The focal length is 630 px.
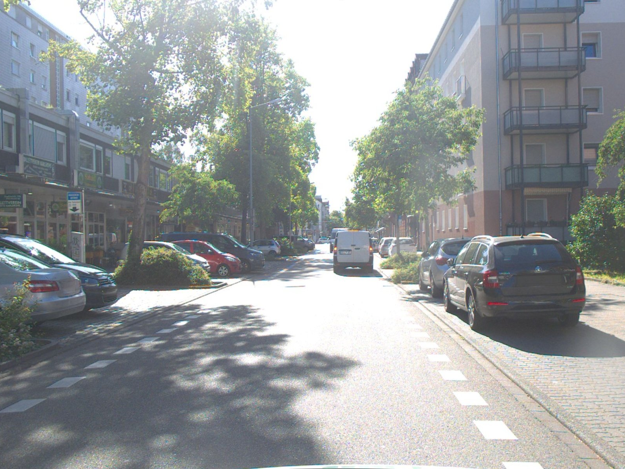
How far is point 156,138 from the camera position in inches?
838

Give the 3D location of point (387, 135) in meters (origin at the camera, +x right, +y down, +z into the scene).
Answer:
(2.63, -3.32, 22.09)

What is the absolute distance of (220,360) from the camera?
8209 mm

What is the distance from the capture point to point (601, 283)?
1735cm

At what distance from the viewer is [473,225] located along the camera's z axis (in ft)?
119

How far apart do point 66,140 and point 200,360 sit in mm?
26683

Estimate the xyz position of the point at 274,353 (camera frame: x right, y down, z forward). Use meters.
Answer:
(-0.51, 1.53, 8.60)

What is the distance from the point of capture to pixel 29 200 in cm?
2800

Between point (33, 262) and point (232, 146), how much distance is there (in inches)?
1347

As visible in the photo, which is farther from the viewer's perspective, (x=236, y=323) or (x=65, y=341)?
(x=236, y=323)

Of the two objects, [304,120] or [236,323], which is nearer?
[236,323]

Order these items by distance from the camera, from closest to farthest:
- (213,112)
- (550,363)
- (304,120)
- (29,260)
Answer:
(550,363) → (29,260) → (213,112) → (304,120)

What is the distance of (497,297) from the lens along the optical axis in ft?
31.2

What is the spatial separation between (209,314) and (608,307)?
8.25m

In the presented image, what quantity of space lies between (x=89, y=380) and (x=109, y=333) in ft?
12.9

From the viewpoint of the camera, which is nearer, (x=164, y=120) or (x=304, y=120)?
(x=164, y=120)

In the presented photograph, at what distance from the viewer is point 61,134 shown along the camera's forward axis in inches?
1236

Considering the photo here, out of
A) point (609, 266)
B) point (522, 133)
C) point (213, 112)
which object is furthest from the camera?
point (522, 133)

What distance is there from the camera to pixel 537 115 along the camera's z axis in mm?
31328

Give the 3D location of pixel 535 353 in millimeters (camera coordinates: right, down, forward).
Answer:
(2901, 1476, 8110)

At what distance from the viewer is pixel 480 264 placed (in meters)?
10.3

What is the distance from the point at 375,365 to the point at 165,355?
10.2ft

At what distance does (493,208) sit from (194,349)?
87.3 ft
